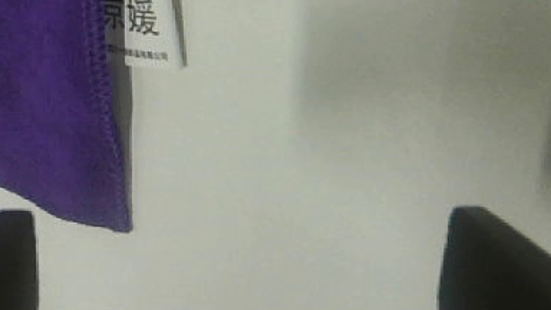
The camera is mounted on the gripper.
1. depth from camera for the white label at (141, 22)
18.5cm
2. To center the gripper on the white label at (141, 22), go left or right?
left
3. In the gripper's own frame, where vertically is the white label at (141, 22) compared with the gripper's line of pointing?
1.9cm up
